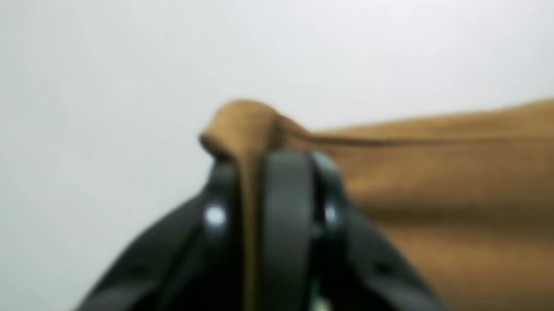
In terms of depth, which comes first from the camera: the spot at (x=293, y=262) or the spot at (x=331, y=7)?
the spot at (x=293, y=262)
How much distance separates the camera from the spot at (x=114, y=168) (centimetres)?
20.1 centimetres
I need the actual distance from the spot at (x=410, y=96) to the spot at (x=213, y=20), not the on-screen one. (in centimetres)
7.2 centimetres
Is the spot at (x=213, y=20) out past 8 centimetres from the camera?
yes
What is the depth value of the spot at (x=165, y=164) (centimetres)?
19.6 centimetres
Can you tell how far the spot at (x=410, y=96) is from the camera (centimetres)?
17.6 centimetres
